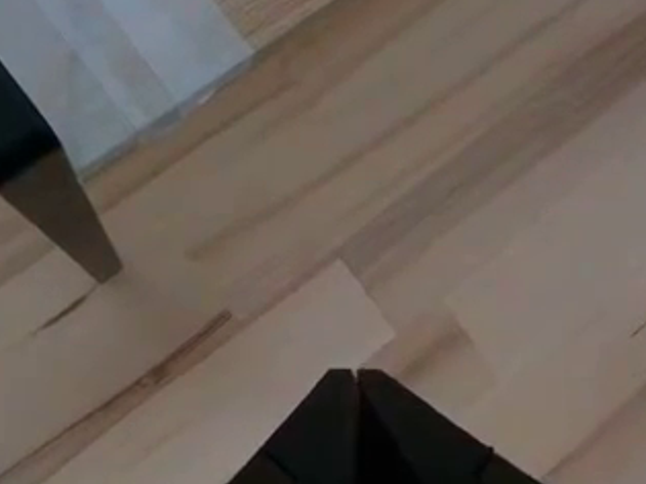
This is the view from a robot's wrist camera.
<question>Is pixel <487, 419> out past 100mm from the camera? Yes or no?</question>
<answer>Yes</answer>
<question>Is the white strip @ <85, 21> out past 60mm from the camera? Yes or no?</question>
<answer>Yes</answer>
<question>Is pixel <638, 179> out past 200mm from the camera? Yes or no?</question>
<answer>Yes</answer>
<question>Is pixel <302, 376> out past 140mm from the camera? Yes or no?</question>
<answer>Yes</answer>
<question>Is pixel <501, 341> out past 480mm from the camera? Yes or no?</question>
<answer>No</answer>
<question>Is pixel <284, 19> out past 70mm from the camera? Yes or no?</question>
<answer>Yes</answer>
